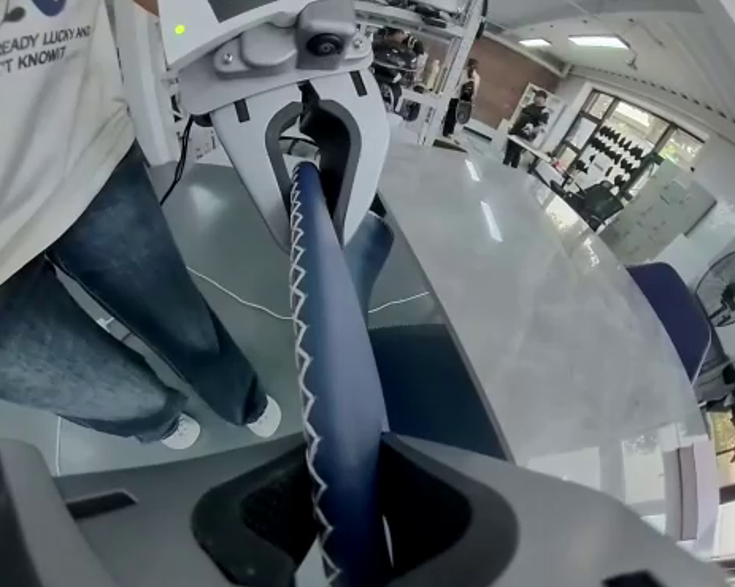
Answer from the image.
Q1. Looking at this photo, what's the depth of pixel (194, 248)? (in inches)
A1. about 44.1 in

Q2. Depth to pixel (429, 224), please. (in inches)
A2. about 12.0 in

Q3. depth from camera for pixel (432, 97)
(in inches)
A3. about 45.0 in

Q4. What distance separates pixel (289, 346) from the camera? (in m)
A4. about 0.980 m

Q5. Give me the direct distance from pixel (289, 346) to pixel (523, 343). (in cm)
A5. about 92.6 cm

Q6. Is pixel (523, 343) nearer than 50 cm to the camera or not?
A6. yes

